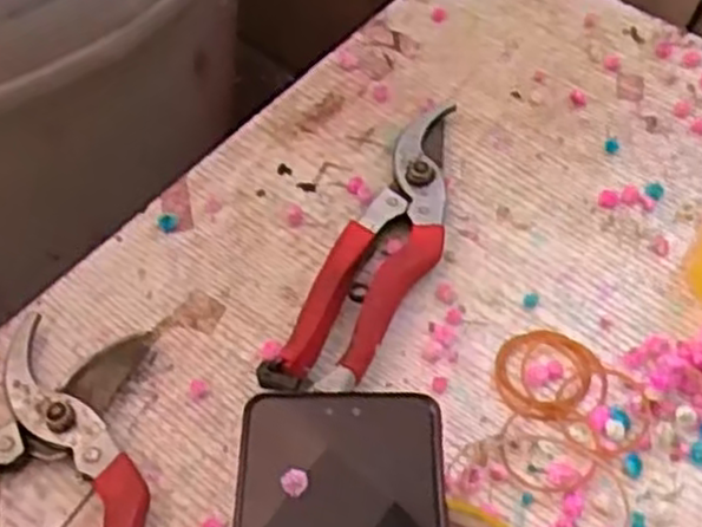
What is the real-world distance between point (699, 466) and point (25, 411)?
299 millimetres

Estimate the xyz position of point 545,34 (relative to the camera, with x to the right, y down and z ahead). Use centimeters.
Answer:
(12.3, -14.4, 56.8)

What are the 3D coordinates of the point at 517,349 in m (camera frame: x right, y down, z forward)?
(0.079, 0.041, 0.428)

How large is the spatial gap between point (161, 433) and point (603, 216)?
0.253 m

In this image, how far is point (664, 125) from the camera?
52.1 cm

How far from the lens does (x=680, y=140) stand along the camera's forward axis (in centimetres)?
51.4

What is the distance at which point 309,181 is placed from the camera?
1.625 ft

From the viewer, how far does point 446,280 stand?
0.453m

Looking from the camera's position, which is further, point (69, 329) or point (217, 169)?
point (217, 169)

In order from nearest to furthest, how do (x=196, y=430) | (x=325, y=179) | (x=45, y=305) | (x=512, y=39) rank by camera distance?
(x=196, y=430)
(x=45, y=305)
(x=325, y=179)
(x=512, y=39)

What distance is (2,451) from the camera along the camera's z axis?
385 millimetres

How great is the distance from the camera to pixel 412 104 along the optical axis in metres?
0.530

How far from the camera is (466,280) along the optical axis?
1.490ft

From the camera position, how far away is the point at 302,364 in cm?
41.0

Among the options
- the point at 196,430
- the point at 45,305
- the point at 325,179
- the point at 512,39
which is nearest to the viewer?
the point at 196,430

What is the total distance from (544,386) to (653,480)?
0.062m

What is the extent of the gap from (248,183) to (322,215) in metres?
0.046

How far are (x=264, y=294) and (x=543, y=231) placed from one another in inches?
5.90

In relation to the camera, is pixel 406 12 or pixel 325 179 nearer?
pixel 325 179

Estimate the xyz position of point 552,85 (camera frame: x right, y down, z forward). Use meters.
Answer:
(0.121, -0.107, 0.540)

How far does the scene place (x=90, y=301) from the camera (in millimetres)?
449

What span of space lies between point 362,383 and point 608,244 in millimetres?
154

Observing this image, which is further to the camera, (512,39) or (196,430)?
(512,39)
